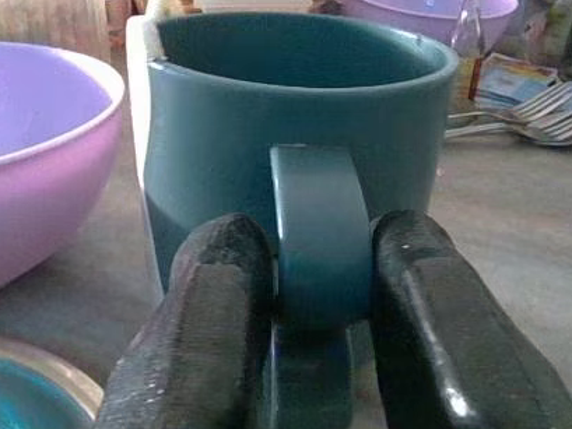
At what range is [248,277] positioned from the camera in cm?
7.7

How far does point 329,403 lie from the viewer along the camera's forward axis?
0.325 feet

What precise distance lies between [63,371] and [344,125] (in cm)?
8.2

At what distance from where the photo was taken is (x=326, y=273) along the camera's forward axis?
87 millimetres

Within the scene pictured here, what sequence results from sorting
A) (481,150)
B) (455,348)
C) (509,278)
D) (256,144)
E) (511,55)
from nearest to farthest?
(455,348), (256,144), (509,278), (481,150), (511,55)

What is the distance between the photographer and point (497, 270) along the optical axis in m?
0.222

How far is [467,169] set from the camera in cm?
30.2

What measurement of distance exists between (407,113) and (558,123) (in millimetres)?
261

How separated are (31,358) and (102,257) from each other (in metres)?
0.087

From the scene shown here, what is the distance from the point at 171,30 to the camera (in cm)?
15.6

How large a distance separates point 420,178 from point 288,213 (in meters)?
0.055

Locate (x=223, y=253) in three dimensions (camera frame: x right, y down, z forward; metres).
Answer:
(-0.009, 0.006, 0.081)

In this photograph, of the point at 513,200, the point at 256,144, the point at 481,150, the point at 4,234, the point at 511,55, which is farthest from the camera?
the point at 511,55

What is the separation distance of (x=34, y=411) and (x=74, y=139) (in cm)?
7.5

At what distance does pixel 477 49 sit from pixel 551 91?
0.194ft

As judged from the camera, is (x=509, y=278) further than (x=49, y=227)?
Yes

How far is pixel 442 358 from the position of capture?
61 mm

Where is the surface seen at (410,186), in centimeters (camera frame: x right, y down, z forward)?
(2.9, -0.7, 13.4)

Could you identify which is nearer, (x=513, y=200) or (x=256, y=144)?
(x=256, y=144)

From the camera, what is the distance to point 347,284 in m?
0.087

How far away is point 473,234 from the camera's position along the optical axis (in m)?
0.245

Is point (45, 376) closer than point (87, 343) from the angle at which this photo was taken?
Yes

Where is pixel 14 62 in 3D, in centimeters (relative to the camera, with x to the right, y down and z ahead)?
(-11.5, -6.5, 23.5)
